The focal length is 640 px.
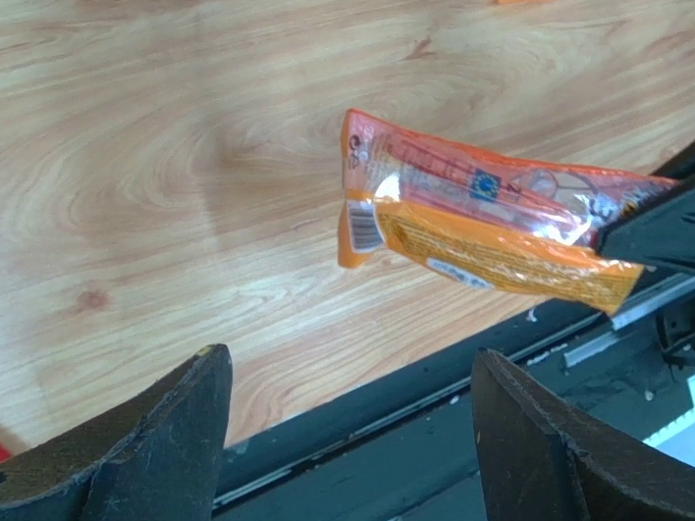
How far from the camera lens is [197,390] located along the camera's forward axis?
0.377 ft

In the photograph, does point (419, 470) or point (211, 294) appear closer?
point (211, 294)

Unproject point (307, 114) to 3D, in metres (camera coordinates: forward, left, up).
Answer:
(0.403, 0.025, 0.091)

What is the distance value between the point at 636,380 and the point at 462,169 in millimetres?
347

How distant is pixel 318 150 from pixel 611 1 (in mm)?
273

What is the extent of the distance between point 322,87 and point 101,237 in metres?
0.16

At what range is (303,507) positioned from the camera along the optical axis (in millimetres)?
419

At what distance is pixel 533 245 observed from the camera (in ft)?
0.89

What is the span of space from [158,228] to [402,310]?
0.17m

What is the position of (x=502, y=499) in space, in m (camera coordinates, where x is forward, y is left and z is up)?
(0.116, -0.029, -0.044)

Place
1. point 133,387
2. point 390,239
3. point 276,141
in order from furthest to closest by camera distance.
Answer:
point 276,141 → point 133,387 → point 390,239

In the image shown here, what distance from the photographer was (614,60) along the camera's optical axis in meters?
0.50

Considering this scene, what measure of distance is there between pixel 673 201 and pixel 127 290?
284mm

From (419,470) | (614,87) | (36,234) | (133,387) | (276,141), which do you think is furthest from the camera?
(614,87)

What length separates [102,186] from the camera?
14.06 inches

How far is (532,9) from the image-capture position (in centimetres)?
46.5

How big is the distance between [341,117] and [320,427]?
0.20m

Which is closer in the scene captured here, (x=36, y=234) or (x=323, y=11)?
(x=36, y=234)

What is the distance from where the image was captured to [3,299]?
34.1 cm

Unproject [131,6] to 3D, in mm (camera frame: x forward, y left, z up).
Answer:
(356, 119, 140)

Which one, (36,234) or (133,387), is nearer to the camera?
(36,234)

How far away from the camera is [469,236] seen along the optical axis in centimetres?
27.5

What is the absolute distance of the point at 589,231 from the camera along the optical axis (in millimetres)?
268
